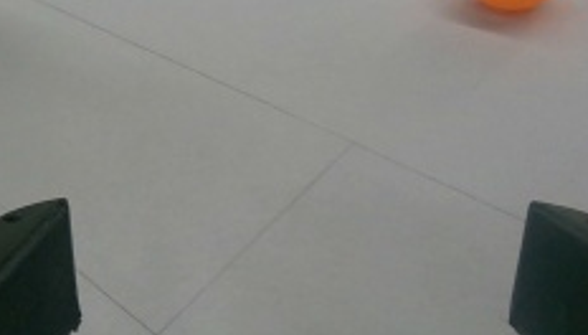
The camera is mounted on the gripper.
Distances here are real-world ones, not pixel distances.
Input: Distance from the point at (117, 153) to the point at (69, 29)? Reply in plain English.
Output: The 3D distance between the point at (69, 29) and the point at (117, 153) comes to 9.4 cm.
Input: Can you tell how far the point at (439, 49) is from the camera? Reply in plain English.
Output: Looking through the camera, the point at (439, 49) is about 23.1 cm away.
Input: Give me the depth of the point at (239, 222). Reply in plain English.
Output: The camera sees the point at (239, 222) at a depth of 16.9 cm.
